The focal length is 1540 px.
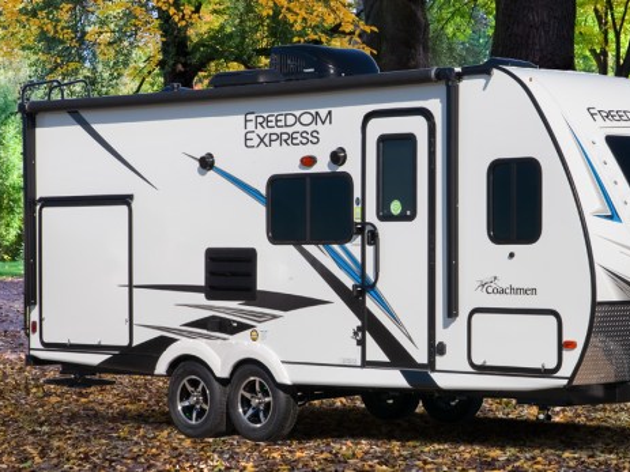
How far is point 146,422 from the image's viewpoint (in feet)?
39.6

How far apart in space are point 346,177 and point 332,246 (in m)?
0.47

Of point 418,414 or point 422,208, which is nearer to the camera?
point 422,208

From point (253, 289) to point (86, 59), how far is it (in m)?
19.3

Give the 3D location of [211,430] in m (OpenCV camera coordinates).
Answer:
(-0.73, 1.37, 10.90)

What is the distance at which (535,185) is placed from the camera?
921 cm

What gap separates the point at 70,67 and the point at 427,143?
64.7 ft

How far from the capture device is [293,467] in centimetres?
952

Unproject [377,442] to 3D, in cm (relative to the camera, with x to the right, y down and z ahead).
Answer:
(42, 140, 1038)

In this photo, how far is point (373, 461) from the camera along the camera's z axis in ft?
31.4

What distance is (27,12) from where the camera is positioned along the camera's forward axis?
2729 cm

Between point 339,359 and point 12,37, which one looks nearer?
point 339,359

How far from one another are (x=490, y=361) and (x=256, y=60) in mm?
17160

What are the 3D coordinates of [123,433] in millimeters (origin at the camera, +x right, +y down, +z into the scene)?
(-1403, 1447, 11377)

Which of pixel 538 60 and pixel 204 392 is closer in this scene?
pixel 204 392

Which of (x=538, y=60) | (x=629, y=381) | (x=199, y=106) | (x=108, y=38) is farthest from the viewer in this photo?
(x=108, y=38)

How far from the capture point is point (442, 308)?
962 cm

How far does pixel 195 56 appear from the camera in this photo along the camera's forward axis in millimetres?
25960

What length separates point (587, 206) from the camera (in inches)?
353

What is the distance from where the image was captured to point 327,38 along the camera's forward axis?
23300 mm

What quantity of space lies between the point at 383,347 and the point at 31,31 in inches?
764

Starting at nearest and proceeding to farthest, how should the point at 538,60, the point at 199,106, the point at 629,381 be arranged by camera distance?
the point at 629,381 → the point at 199,106 → the point at 538,60

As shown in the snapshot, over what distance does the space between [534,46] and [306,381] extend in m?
6.50
